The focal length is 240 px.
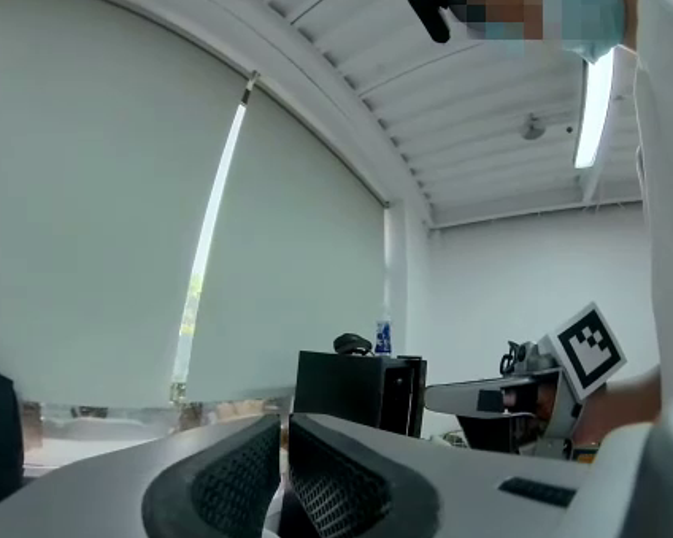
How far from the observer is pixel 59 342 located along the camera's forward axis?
0.401 meters

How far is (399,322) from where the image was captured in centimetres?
214.3

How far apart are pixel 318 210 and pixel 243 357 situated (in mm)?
1041

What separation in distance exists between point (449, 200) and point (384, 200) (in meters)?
1.055

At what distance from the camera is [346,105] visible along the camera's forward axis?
165.8cm

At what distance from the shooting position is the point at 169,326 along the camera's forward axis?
0.728m

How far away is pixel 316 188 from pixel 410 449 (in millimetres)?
1657

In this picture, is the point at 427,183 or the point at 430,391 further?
the point at 427,183

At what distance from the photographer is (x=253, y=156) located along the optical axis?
117.6 cm

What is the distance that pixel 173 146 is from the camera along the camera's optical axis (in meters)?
0.819

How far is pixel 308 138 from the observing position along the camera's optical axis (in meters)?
1.630

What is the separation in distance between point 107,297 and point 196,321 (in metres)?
0.343

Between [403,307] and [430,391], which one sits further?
[403,307]

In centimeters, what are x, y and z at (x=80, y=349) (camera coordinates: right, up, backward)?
(-78.8, -24.1, -45.3)

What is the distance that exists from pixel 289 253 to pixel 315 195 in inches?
19.49

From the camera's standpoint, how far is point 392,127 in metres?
2.028

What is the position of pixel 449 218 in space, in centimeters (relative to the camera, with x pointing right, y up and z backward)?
(146.7, 65.9, -306.8)

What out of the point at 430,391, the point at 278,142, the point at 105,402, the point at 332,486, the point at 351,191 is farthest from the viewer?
the point at 351,191

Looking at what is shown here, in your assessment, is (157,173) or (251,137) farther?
(251,137)

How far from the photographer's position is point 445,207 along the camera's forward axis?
123.08 inches

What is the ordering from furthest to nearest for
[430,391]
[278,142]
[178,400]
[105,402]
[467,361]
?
[467,361] > [278,142] > [178,400] > [105,402] > [430,391]

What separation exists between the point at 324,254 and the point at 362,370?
36.49 inches

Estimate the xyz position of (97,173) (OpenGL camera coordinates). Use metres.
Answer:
(-0.803, 0.370, -0.557)
